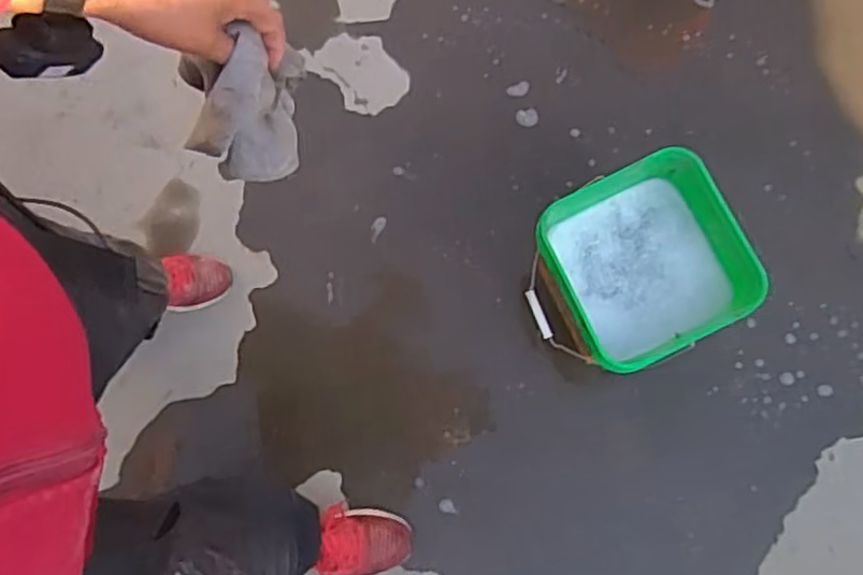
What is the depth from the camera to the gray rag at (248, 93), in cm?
60.1
